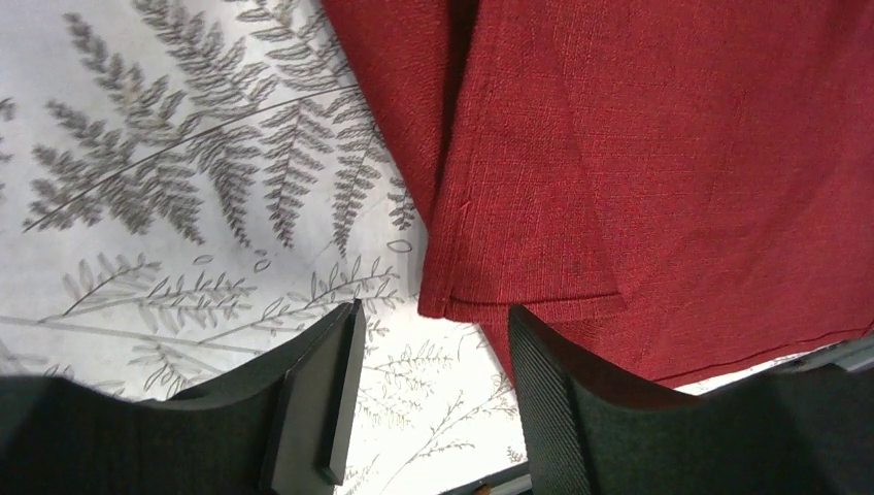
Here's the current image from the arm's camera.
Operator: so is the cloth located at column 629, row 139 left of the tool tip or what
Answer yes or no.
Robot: no
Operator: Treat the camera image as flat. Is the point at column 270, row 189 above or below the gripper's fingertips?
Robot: above
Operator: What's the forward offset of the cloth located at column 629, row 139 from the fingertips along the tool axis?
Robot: 70mm
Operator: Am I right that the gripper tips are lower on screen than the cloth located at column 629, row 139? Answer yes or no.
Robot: yes
